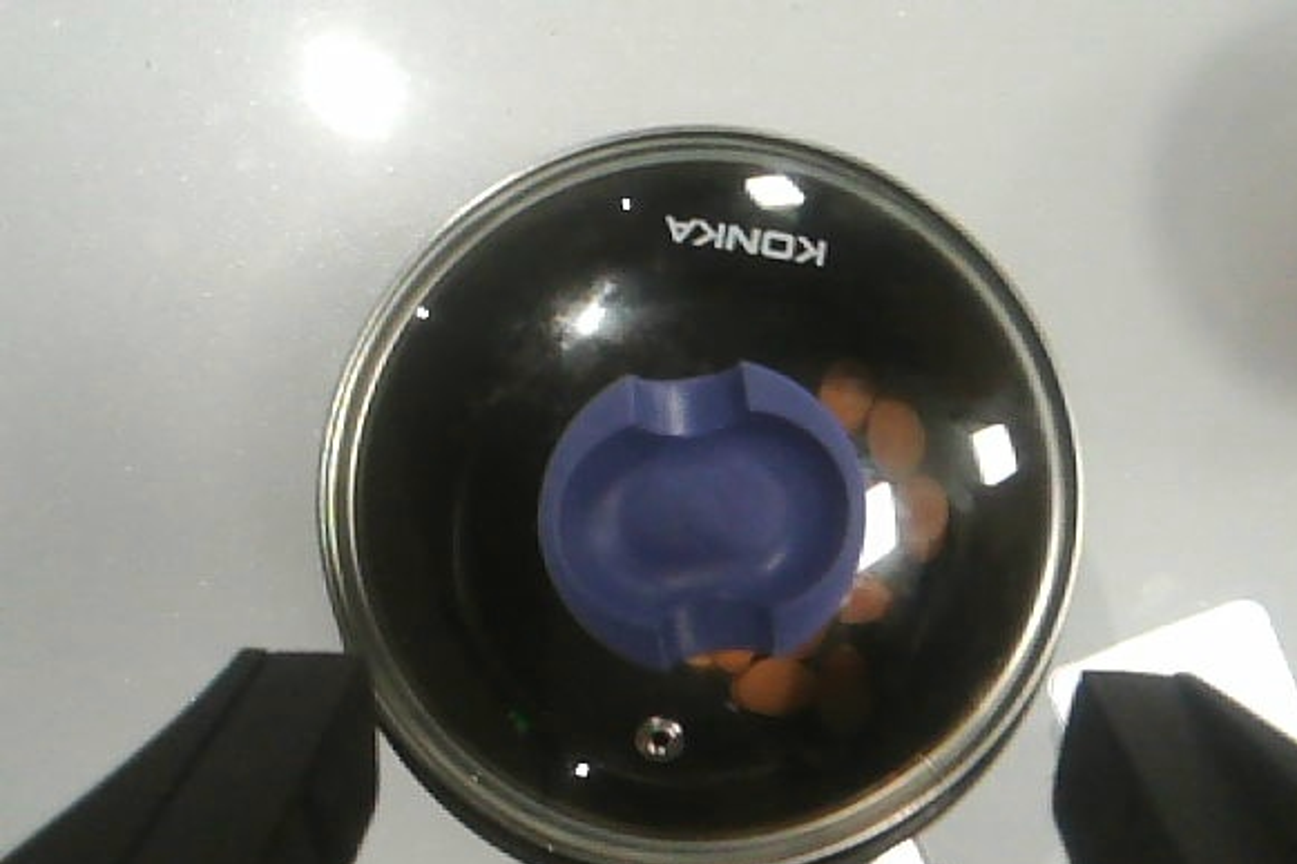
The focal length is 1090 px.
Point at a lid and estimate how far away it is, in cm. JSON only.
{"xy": [577, 523], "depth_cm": 21.0}
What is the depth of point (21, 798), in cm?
33.9
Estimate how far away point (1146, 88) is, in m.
0.353
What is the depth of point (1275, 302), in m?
0.349
